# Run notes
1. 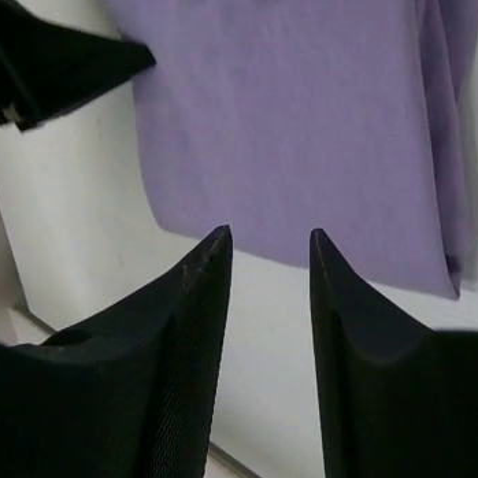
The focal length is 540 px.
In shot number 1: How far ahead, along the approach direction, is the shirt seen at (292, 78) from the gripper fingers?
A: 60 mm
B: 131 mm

B

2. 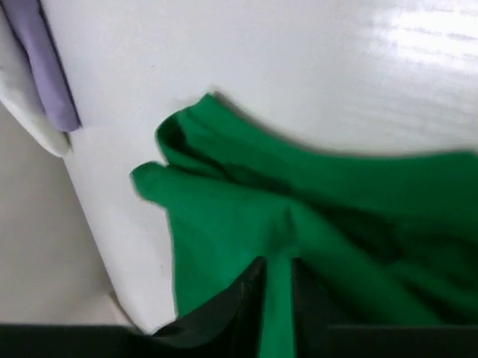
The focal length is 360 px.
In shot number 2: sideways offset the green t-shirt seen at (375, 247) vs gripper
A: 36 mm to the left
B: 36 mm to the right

B

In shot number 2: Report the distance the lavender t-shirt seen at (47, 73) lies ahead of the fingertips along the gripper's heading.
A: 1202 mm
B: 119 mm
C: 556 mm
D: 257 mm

D

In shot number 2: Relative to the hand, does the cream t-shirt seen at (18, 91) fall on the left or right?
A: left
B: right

A

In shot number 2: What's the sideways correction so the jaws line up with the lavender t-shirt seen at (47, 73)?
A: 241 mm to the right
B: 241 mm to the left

B

